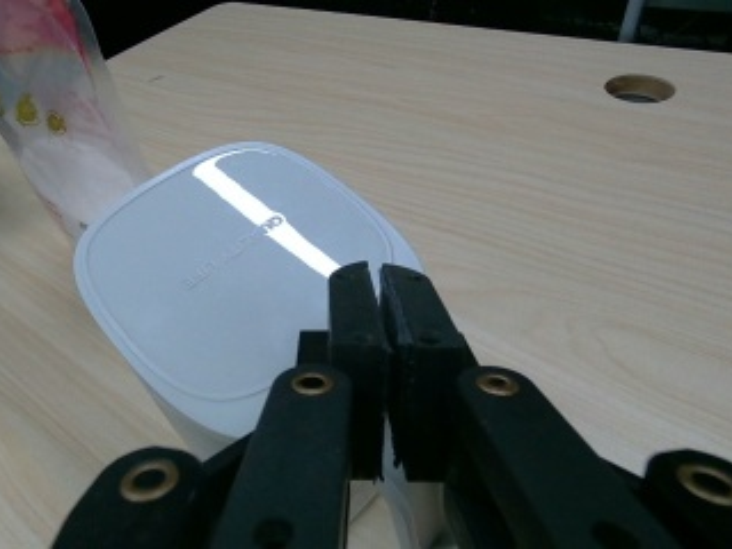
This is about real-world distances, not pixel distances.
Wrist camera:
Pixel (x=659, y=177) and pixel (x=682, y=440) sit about 18.7 cm from each other.
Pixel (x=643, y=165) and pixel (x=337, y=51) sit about 32.0 cm from each other.
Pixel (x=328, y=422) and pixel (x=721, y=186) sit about 34.7 cm from each other.
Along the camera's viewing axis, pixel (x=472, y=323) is 25.9 cm out.
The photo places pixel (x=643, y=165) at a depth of 34.1 cm.
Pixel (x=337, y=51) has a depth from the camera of 51.6 cm.
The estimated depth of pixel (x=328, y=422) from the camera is 6.4 cm.
